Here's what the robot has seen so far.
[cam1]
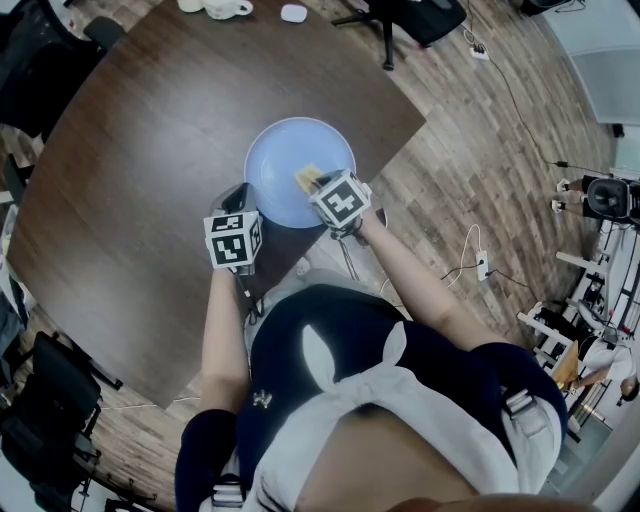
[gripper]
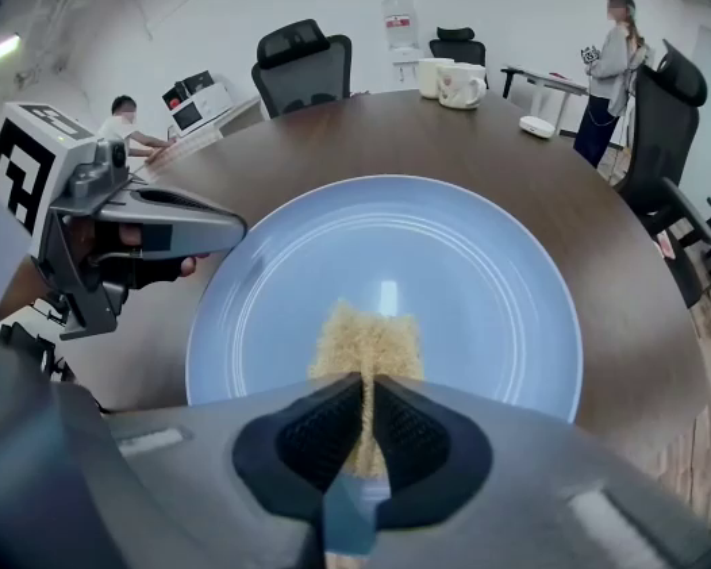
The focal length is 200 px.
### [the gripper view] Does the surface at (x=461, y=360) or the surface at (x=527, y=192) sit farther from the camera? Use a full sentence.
In terms of distance to the camera, between the surface at (x=461, y=360) and the surface at (x=527, y=192) the larger belongs to the surface at (x=527, y=192).

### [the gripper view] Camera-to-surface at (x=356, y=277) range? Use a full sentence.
The surface at (x=356, y=277) sits 16.0 cm from the camera.

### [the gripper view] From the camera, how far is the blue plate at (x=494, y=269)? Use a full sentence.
The distance between the lens and the blue plate at (x=494, y=269) is 12.8 cm.

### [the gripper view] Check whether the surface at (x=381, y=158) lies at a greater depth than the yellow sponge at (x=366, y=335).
Yes

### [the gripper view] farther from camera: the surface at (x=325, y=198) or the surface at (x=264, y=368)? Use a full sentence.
Measured from the camera, the farther of the surface at (x=325, y=198) and the surface at (x=264, y=368) is the surface at (x=325, y=198).

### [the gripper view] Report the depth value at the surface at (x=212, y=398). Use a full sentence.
The distance between the lens and the surface at (x=212, y=398) is 11.7 cm.

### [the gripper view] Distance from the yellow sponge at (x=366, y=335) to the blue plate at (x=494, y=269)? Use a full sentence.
The segment joining the blue plate at (x=494, y=269) and the yellow sponge at (x=366, y=335) has a length of 10.0 cm.

